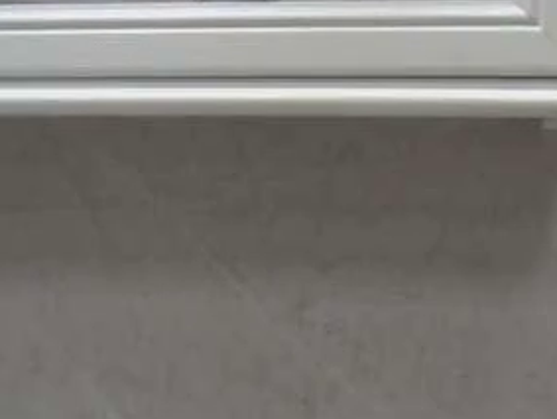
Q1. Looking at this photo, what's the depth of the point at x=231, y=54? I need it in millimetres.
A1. 526 mm.

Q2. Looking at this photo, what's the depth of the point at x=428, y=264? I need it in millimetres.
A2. 616 mm.

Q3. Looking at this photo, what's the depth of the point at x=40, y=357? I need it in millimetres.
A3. 678 mm.

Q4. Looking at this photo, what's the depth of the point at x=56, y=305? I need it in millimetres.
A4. 674 mm.

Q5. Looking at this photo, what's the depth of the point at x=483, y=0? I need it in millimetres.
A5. 504 mm.

